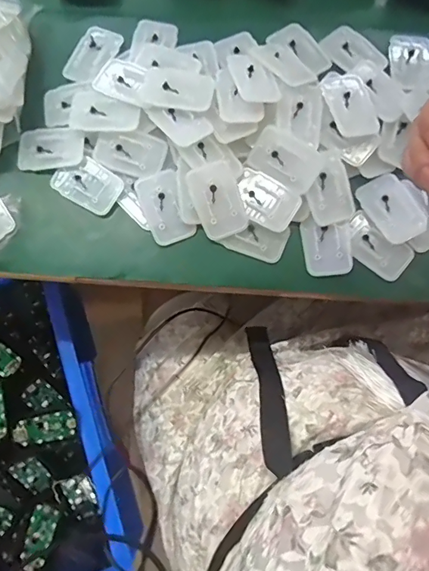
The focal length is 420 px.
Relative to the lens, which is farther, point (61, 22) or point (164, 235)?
point (61, 22)

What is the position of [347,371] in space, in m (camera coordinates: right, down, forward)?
(0.120, 0.078, 0.386)

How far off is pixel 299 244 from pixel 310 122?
0.120 meters

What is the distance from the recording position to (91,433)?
1.614 ft

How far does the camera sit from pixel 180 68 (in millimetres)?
423

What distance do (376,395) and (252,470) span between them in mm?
122

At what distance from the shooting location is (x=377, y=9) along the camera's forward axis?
1.584ft

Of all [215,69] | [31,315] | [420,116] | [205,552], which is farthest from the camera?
[31,315]

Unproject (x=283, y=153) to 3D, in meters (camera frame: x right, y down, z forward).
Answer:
(0.066, -0.126, 0.406)

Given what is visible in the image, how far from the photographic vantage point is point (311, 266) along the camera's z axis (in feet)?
1.341

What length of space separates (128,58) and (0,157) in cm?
16.4

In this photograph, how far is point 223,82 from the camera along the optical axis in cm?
41.4

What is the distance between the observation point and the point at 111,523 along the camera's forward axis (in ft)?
1.522

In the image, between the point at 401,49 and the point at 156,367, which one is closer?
the point at 401,49

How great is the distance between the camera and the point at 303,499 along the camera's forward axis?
0.762 ft

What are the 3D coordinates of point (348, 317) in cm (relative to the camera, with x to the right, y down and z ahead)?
(16.5, 4.0, 52.3)

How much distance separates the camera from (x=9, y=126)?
1.351ft

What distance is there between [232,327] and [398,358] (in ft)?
0.641

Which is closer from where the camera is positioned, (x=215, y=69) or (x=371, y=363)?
(x=371, y=363)

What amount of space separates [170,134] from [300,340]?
10.42 inches

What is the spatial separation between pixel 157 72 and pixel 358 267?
27.4 centimetres

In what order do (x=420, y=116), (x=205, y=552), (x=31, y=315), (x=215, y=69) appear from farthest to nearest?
(x=31, y=315), (x=215, y=69), (x=205, y=552), (x=420, y=116)

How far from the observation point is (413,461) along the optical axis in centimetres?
22.1
